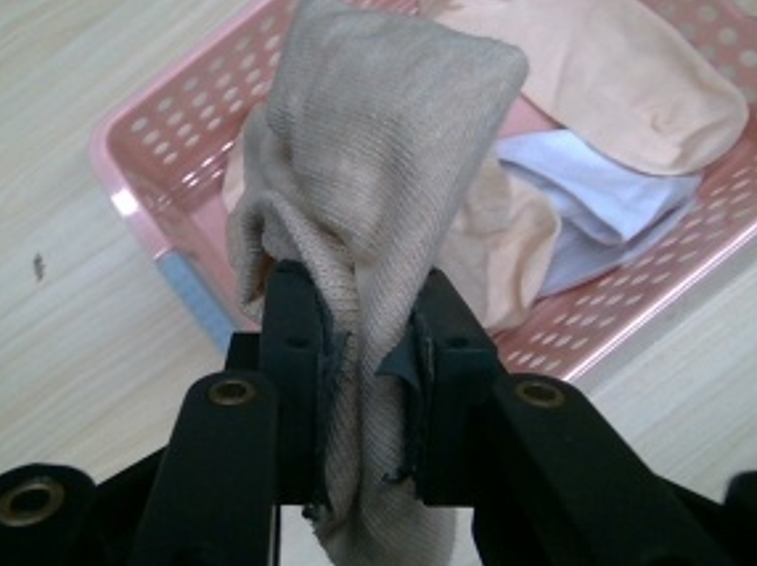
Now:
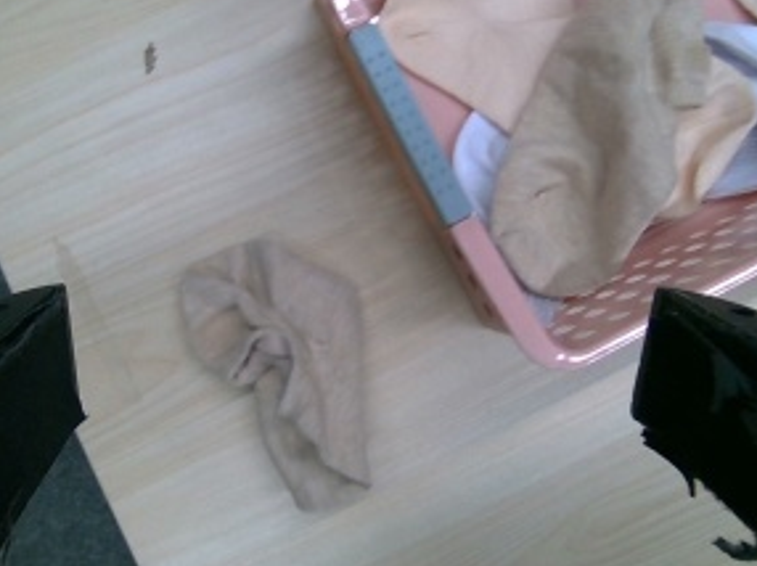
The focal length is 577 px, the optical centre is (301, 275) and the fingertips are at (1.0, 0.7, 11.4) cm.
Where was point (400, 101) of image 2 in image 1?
[208, 314]
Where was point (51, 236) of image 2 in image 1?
out of view
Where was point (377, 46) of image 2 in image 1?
[181, 270]
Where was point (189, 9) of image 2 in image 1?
[65, 217]
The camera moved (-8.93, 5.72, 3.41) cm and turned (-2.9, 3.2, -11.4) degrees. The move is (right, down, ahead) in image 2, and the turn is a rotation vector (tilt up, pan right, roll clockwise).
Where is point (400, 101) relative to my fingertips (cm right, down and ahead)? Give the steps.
Same point in image 1: (208, 314)
Lens distortion: small
Corrected for the turn = (208, 314) rotated by (2.9, -3.2, 11.4) degrees = (172, 263)
Parallax in x = 172 - 400 = -228 px
Pixels from centre = 172 - 301 = -129 px
Depth = (focal length * move right - pixels from centre * move ahead) / parallax = (577 * (-8.93) - (-129) * 3.41) / (-228) = (-5152.61 - (-439.89)) / (-228) = -4712.72 / (-228) = 20.7 cm
Right of the camera = (x - centre x) * depth / focal length = (400 - 301) * 20.7 / 577 = 3.6 cm
Down from the camera = (y - centre y) * depth / focal length = (101 - 275) * 20.7 / 577 = -6.2 cm
Offset = (right, down, depth) - fingertips = (3.6, -6.2, 20.7) - (1.0, 0.7, 11.4) = (2.6, -6.9, 9.3) cm
Is that point where the fingertips would close? no
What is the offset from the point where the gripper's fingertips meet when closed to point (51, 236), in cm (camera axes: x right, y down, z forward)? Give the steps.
Same point in image 1: out of view, so can't triangulate
Estimated depth ~ 28.9 cm
Right of the camera = (x - centre x) * depth / focal length = (51 - 301) * 28.9 / 577 = -12.5 cm
Down from the camera = (y - centre y) * depth / focal length = (236 - 275) * 28.9 / 577 = -2.0 cm
Offset = (right, down, depth) - fingertips = (-12.5, -2.0, 28.9) - (1.0, 0.7, 11.4) = (-13.5, -2.7, 17.5) cm
Is that point where the fingertips would close? no
